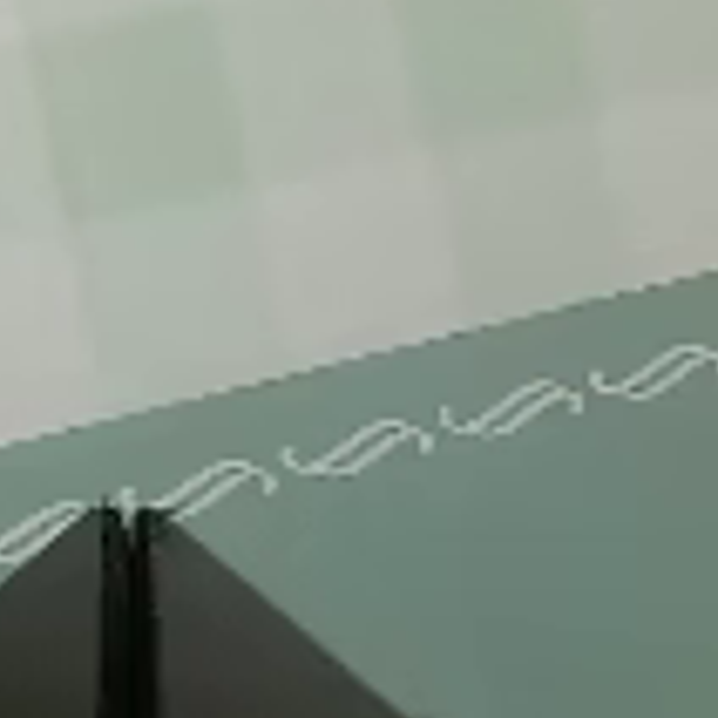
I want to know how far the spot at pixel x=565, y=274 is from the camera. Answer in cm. 35.4 centimetres
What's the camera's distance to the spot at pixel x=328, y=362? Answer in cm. 33.8 centimetres
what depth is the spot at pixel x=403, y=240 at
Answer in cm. 34.2 centimetres
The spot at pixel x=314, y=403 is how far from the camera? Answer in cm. 33.7 centimetres
